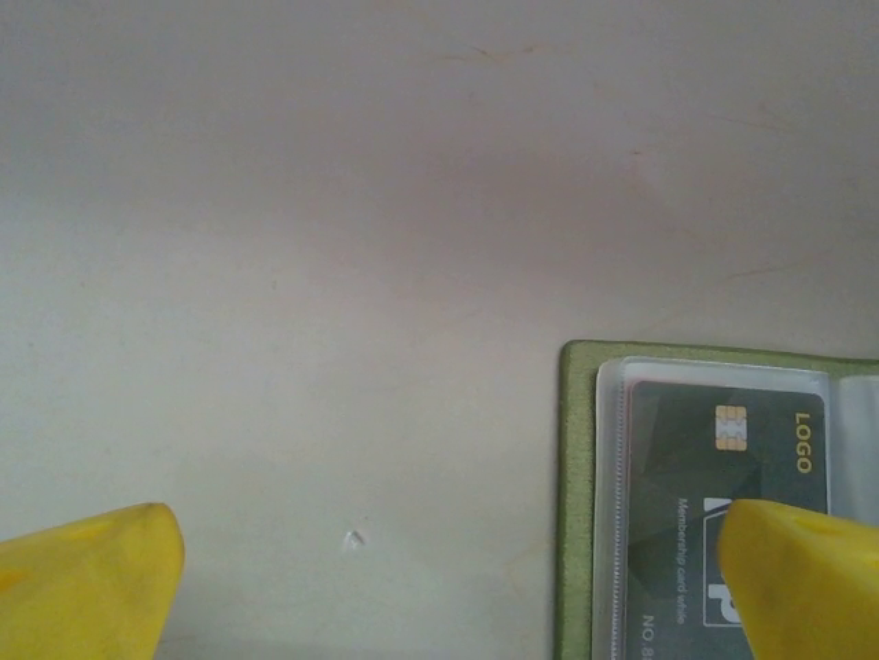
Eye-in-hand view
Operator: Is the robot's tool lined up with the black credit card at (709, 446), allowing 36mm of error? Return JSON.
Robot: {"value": false}
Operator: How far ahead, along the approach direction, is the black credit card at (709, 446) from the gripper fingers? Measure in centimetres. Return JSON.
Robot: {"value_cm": 4.1}
